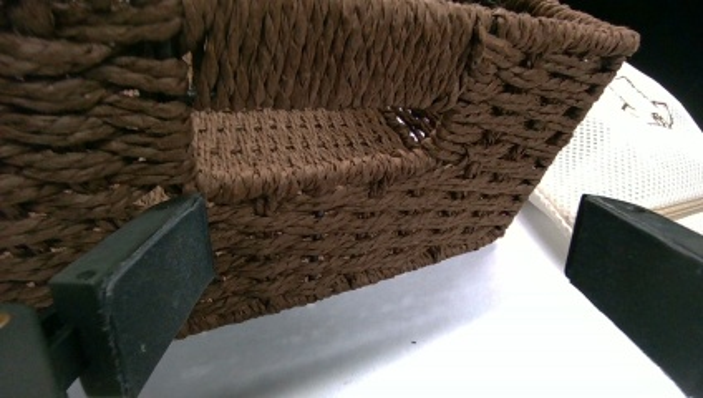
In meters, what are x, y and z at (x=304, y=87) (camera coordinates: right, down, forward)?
(-0.012, -0.028, 0.089)

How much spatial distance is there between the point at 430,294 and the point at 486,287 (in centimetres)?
3.5

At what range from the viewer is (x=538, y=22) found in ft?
0.363

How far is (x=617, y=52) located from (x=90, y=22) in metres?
0.170

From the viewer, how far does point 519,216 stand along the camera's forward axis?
0.244 meters

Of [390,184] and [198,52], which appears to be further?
[390,184]

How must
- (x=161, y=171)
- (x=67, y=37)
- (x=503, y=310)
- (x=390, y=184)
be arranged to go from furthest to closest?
(x=503, y=310) → (x=390, y=184) → (x=161, y=171) → (x=67, y=37)

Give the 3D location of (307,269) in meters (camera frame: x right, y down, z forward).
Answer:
(-0.017, 0.028, 0.143)

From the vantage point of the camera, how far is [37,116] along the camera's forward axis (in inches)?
2.67

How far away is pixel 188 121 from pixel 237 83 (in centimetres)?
1.5

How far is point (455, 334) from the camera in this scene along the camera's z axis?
167 mm

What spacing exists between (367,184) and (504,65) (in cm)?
6.0

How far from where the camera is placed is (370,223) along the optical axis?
0.468ft

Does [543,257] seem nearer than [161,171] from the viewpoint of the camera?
No

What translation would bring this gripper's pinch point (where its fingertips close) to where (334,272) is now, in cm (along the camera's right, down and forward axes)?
(-1.7, 2.9, 4.2)

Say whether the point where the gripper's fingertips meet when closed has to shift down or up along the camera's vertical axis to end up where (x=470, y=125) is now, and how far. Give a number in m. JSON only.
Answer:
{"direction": "up", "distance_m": 0.029}

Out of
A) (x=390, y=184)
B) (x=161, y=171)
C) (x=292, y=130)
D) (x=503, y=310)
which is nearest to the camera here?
(x=161, y=171)

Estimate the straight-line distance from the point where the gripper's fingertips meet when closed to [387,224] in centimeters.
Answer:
3.9

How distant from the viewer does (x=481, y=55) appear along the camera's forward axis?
0.105 metres

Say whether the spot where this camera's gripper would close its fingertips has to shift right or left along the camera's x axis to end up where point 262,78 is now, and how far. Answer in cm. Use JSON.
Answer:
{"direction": "left", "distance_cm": 3.0}

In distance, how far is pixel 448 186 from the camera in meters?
0.152

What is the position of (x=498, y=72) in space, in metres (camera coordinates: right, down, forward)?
(0.048, -0.042, 0.117)

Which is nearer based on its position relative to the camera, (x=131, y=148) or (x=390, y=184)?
(x=131, y=148)

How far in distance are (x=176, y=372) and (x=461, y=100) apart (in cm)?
13.8

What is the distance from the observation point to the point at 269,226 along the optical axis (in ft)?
0.388

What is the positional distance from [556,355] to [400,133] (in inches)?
7.26

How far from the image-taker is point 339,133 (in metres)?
0.270
